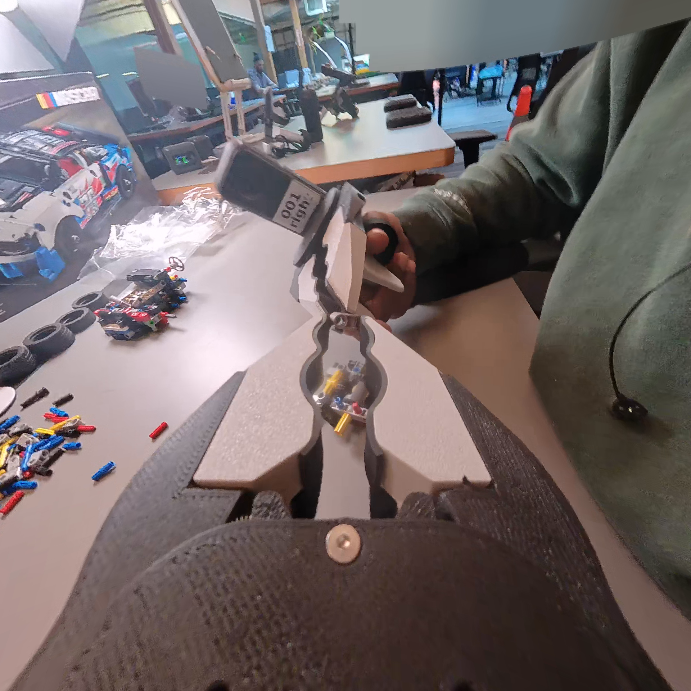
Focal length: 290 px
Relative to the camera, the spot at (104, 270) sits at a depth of fifty-one centimetres.
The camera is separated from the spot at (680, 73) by sixteen centimetres.
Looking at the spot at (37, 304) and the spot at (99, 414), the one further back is the spot at (37, 304).
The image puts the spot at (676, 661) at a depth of thirteen centimetres.
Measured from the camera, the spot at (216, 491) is six centimetres away.
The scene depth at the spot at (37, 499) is twenty-two centimetres.
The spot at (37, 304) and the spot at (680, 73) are seventy-six centimetres apart.
